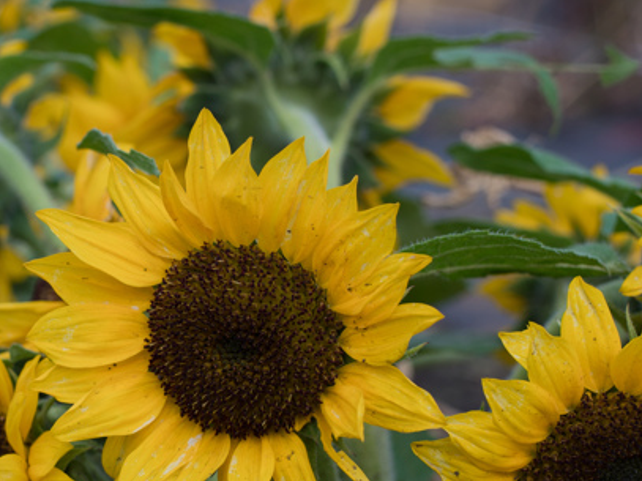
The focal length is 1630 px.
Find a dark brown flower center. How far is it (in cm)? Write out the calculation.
Pixel: (243, 339)
Edges: (171, 268), (316, 410)
Apparent size = √((316 − 171)² + (410 − 268)²) = 203 px
Real size ≈ 6.4 cm
Depth = focal length × real size ÷ apparent size = 1630 × 6.4 ÷ 203 = 51.4 cm
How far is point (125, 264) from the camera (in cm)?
52.0
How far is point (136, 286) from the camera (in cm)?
52.0
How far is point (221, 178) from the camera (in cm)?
50.9
